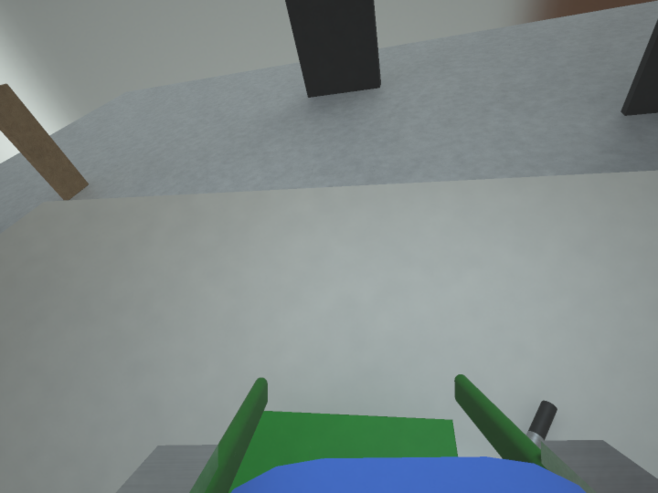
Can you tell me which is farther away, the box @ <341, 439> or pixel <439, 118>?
pixel <439, 118>
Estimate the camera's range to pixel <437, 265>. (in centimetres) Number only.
50.3
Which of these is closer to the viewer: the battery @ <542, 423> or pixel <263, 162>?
battery @ <542, 423>
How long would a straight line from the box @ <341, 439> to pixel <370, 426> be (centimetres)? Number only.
2.8
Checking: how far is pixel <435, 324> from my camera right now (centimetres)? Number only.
43.0
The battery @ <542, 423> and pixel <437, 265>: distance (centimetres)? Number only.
23.9
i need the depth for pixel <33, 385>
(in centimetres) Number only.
48.9
